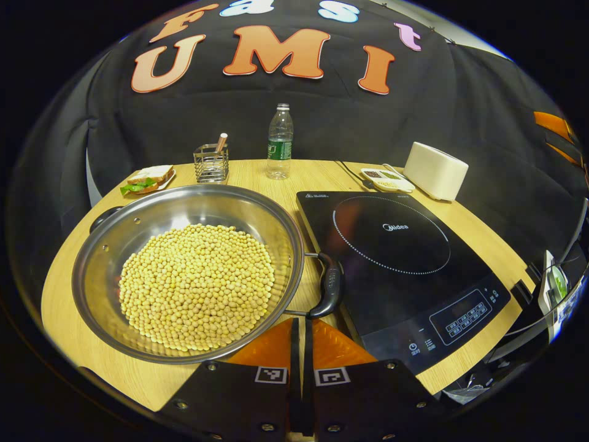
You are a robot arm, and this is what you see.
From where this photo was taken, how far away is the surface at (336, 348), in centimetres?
8.9 cm
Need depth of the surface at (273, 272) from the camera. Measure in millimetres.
234 mm
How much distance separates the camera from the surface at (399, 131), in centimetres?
73.3 cm
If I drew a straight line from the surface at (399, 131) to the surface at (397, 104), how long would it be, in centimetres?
15.4 cm
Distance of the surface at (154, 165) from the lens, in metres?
0.681 m
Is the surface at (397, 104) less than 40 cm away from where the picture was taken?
no
